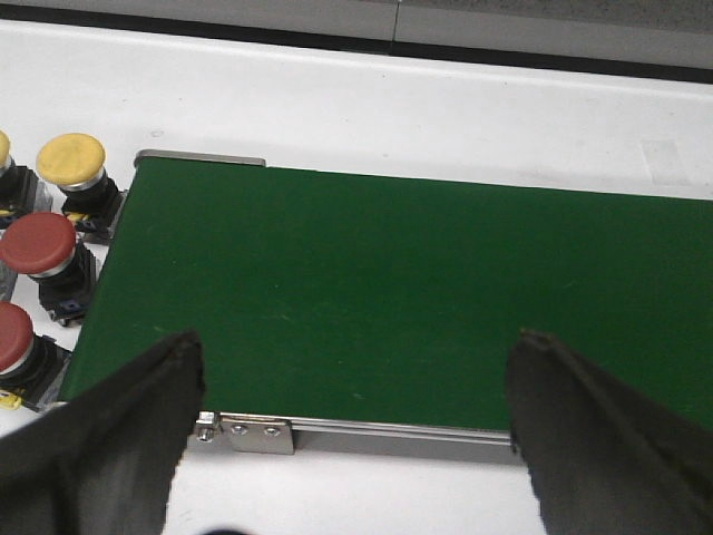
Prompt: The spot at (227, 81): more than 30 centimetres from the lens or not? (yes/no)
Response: Yes.

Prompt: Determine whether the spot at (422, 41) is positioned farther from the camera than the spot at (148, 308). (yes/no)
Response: Yes.

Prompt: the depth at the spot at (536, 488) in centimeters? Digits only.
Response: 10.4

